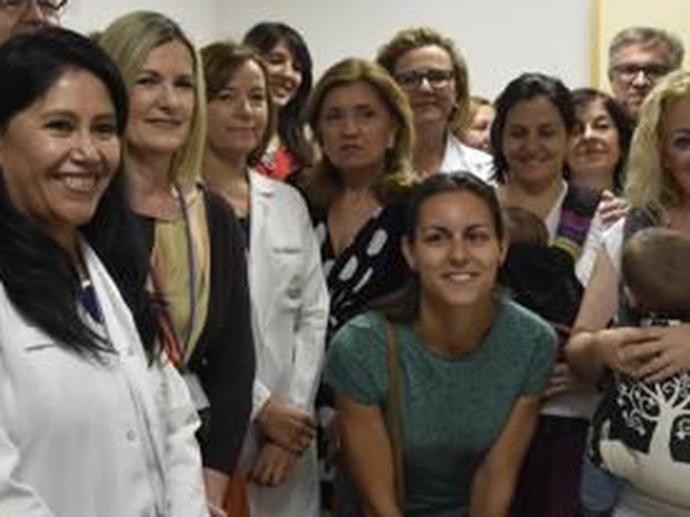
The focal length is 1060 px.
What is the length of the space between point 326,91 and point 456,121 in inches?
26.7

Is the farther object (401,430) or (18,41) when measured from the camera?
(401,430)

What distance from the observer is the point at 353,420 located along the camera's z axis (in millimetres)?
2224

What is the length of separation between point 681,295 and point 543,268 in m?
0.57

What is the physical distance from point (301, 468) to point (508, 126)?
1074 millimetres

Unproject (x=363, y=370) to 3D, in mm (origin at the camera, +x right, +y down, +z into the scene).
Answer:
(37, 235, 2224)

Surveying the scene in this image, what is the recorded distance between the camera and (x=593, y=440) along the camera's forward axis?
2065 millimetres

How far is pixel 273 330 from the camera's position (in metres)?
2.44

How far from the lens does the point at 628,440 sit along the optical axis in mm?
1963

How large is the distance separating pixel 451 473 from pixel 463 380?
21 centimetres

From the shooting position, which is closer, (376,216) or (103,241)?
(103,241)

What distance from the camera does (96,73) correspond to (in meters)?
1.59

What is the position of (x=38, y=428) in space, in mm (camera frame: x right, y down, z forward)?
(-418, 232, 1420)

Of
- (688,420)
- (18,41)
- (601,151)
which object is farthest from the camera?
(601,151)

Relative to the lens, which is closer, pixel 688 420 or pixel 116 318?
pixel 116 318

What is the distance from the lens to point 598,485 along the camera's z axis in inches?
81.9

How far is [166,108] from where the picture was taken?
209 cm

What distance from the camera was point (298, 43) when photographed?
3109mm

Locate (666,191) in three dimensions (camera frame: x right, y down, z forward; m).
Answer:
(0.66, -0.14, 2.23)

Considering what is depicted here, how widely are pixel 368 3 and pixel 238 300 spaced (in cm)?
302

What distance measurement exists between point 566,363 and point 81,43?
4.17 ft

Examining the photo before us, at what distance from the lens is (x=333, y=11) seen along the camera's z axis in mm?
4905

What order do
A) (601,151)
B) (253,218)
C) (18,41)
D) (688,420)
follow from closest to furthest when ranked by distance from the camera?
1. (18,41)
2. (688,420)
3. (253,218)
4. (601,151)
